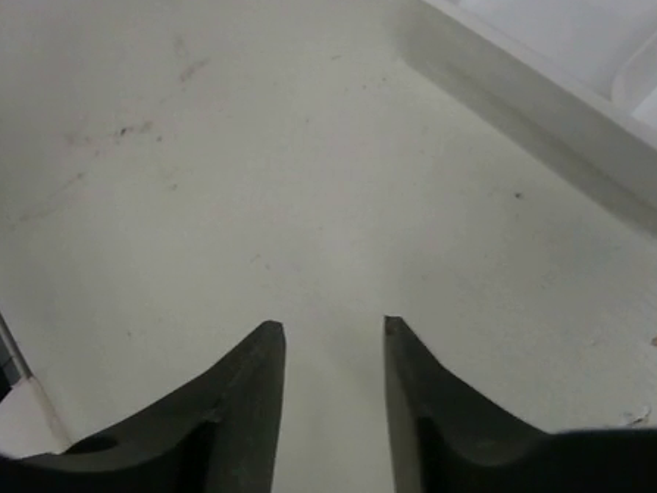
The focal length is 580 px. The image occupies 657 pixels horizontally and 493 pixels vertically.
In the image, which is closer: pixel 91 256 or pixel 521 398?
pixel 521 398

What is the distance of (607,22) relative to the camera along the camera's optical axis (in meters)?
0.219

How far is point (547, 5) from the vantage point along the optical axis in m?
0.231

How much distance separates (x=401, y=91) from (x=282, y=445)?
6.09 inches

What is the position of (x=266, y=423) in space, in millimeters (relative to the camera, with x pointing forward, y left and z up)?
(110, 12, -33)

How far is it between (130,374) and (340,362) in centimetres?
10.4

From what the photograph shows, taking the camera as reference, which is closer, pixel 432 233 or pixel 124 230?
pixel 432 233

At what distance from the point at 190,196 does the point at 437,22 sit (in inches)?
5.44

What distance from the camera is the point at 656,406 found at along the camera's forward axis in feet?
0.583

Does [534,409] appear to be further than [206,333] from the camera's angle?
No

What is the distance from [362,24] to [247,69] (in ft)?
0.202

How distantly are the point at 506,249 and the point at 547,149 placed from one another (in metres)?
0.042

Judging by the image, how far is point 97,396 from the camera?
0.886 feet

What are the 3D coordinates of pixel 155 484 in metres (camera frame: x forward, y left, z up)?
(0.052, 0.015, -0.021)

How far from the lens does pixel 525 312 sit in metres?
0.203

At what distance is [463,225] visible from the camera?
0.221 metres

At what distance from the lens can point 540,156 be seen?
216 millimetres

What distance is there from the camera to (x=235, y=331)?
0.819 ft

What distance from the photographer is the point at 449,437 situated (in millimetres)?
72

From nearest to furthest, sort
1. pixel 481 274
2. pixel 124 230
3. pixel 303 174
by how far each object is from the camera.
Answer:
pixel 481 274
pixel 303 174
pixel 124 230

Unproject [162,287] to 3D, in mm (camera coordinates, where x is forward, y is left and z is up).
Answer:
(272, 77, -19)

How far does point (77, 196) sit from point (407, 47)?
0.621 feet

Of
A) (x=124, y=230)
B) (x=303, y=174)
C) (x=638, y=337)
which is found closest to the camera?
(x=638, y=337)
